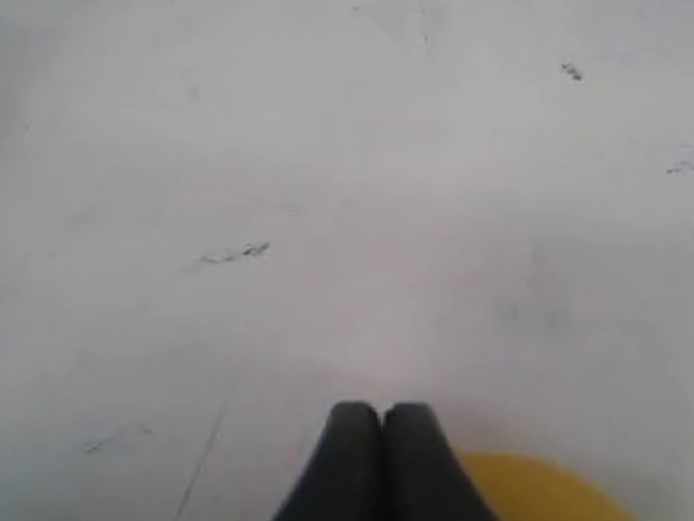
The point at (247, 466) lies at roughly 196 mm from the camera.
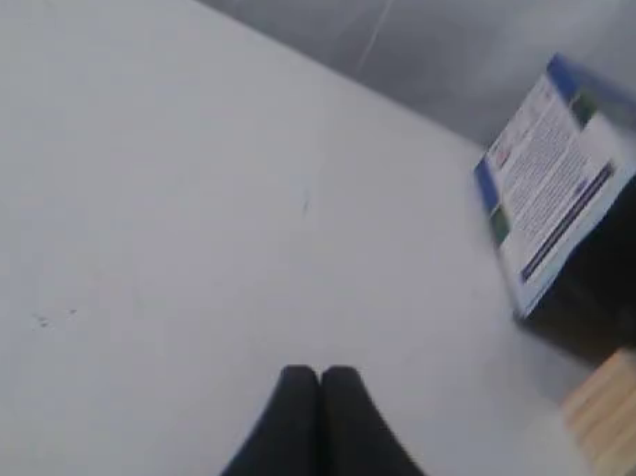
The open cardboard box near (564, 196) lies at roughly 502 mm from the camera.
